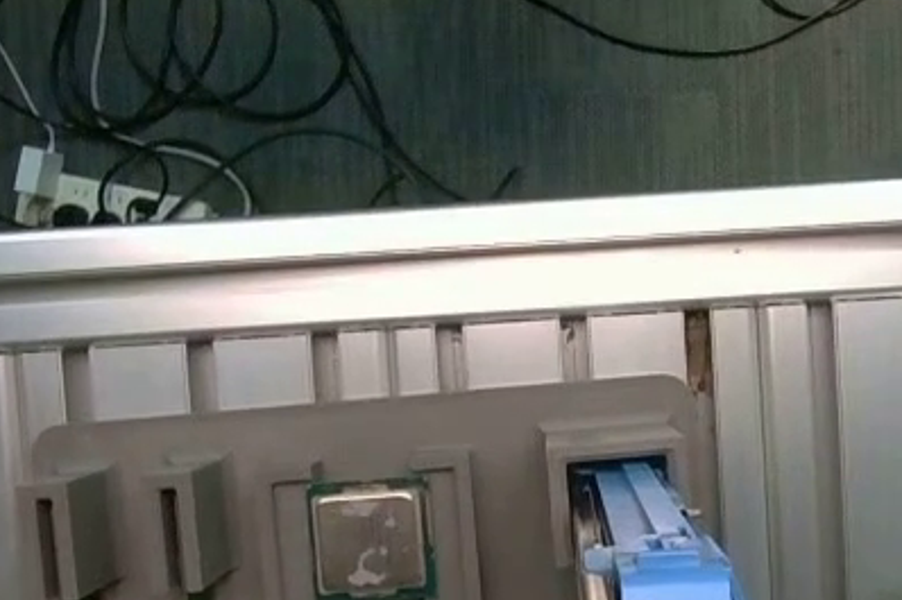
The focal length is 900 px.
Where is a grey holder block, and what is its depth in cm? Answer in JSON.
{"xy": [69, 506], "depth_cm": 25.4}
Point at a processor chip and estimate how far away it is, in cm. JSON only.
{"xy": [370, 528], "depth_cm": 26.8}
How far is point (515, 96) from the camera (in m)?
1.117
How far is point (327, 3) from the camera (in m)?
1.110
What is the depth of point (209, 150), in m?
1.110
